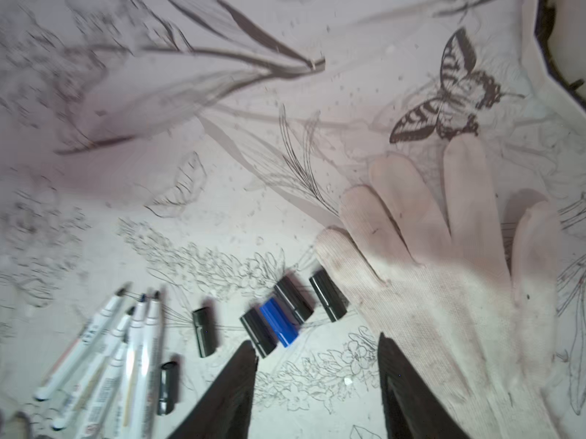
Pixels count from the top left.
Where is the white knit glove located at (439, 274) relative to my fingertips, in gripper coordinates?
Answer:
right 8.5 centimeters, then down 2.3 centimeters, then forward 7.5 centimeters
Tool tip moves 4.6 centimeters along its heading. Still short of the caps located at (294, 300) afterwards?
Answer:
yes
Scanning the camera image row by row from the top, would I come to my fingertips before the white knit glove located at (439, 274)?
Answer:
no
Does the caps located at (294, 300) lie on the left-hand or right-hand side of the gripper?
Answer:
left
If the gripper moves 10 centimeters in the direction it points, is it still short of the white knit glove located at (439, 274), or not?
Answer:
no
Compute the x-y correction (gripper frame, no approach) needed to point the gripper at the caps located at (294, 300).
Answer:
left 1.8 centimeters, then down 4.7 centimeters
